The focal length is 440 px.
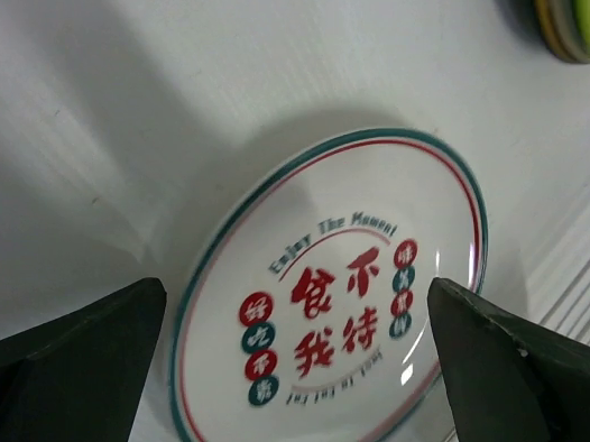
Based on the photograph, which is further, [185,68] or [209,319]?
[209,319]

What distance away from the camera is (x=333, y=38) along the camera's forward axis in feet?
0.544

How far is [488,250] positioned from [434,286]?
0.154 m

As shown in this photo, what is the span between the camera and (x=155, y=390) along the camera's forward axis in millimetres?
169

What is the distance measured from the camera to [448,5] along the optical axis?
0.632ft

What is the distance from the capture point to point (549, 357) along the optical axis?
76mm

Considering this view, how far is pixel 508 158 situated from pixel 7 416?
263mm

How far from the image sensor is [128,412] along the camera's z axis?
12.1 centimetres

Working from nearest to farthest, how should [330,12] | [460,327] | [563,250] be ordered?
[460,327]
[330,12]
[563,250]

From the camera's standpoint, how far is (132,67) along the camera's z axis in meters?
0.131

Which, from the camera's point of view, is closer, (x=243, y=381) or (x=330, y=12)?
(x=330, y=12)

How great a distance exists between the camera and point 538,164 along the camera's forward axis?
279 mm

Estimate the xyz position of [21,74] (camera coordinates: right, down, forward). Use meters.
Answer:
(-0.072, -0.038, 0.117)

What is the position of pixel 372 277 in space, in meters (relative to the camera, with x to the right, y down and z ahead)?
(0.039, 0.028, 0.218)

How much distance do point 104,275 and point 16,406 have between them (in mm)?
71

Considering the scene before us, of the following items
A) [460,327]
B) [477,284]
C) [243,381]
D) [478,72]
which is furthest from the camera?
[477,284]

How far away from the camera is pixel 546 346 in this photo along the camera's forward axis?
0.083m

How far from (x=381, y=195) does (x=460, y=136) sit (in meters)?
0.058

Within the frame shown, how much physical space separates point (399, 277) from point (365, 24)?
0.125 meters

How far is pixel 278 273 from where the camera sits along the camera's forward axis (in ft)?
0.603

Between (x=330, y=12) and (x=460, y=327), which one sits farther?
(x=330, y=12)

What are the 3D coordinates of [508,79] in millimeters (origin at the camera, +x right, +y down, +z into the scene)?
(115, -77, 233)

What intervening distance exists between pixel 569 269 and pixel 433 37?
0.271m
